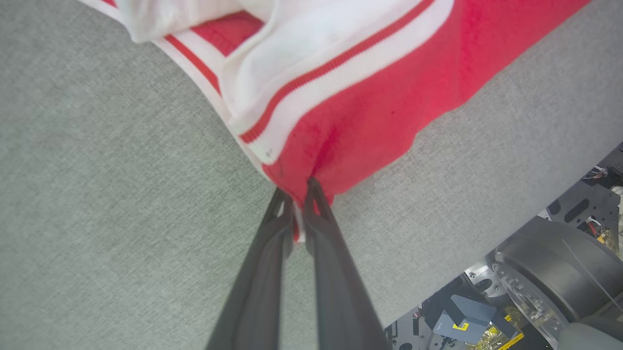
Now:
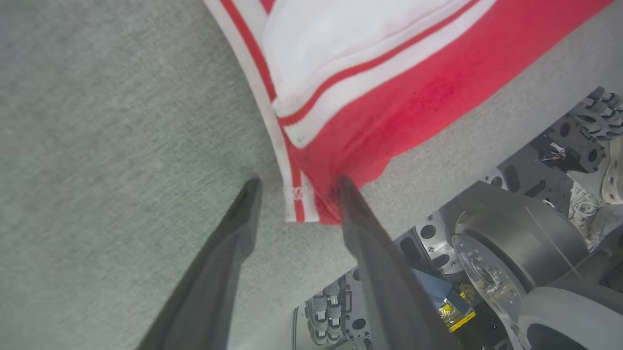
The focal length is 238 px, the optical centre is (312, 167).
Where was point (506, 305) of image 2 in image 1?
[551, 331]
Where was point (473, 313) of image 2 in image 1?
[521, 334]
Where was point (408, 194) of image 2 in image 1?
[439, 266]
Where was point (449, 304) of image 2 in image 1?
[494, 327]
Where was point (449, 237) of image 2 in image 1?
[490, 264]
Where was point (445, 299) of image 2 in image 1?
[490, 322]
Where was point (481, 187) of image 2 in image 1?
hidden
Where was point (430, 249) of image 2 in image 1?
[471, 274]
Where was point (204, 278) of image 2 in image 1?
on the gripper
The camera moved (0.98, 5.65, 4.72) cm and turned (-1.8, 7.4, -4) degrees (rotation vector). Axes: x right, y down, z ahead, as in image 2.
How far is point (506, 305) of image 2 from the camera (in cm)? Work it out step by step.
Match in image 1: (551, 331)
Lens distortion: too large to triangulate
Depth ≈ 35.3 cm
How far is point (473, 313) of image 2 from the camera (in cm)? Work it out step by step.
Match in image 1: (521, 334)
Lens distortion: too large to triangulate
Depth ≈ 48.3 cm
